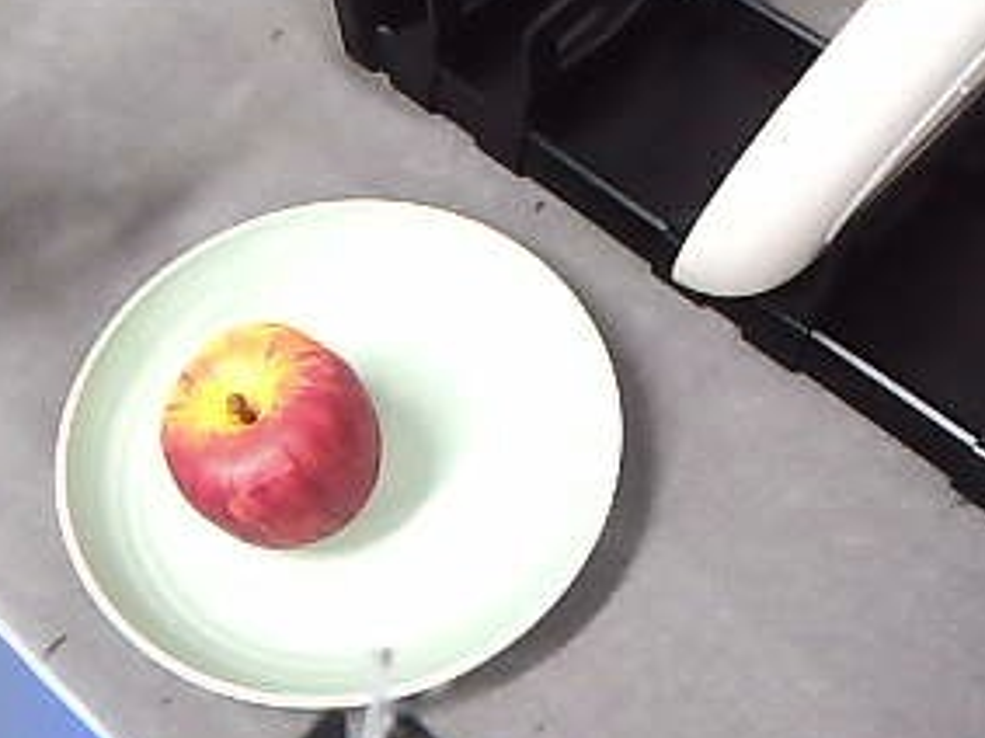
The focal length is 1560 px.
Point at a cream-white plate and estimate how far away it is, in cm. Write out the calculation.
Position in the image: (478, 356)
Edges: (57, 452), (617, 452)
Apparent size = 617 − 57 = 560 px
True size ≈ 19.7 cm
Distance from the camera = focal length × true size ÷ apparent size = 1560 × 19.7 ÷ 560 = 54.9 cm
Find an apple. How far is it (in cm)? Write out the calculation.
Position in the image: (269, 436)
Edges: (183, 377), (366, 498)
Apparent size = √((366 − 183)² + (498 − 377)²) = 219 px
True size ≈ 7.3 cm
Distance from the camera = focal length × true size ÷ apparent size = 1560 × 7.3 ÷ 219 = 52.0 cm
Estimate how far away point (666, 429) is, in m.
0.556
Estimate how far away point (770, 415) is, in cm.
55.2
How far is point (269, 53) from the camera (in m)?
0.663
